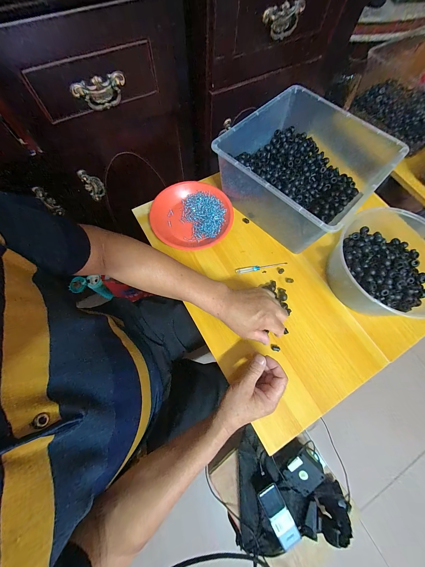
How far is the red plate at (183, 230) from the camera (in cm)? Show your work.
Endpoints: (148, 216), (233, 215)
True size ≈ 21.0 cm
Apparent size = sqrt((233 - 148)^2 + (216 - 215)^2) = 85 px
Focal length ≈ 210 px
Distance = focal length * true size / apparent size = 210 * 21.0 / 85 = 51.9 cm
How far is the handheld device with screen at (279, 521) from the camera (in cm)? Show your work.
Endpoints: (265, 488), (293, 546)
True size ≈ 15.6 cm
Apparent size = sqrt((293 - 265)^2 + (546 - 488)^2) = 64 px
Distance = focal length * true size / apparent size = 210 * 15.6 / 64 = 51.2 cm
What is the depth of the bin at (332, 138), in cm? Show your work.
Endpoints: (344, 110), (247, 218)
True size ≈ 34.5 cm
Apparent size = sqrt((344 - 247)^2 + (218 - 110)^2) = 145 px
Distance = focal length * true size / apparent size = 210 * 34.5 / 145 = 50.0 cm
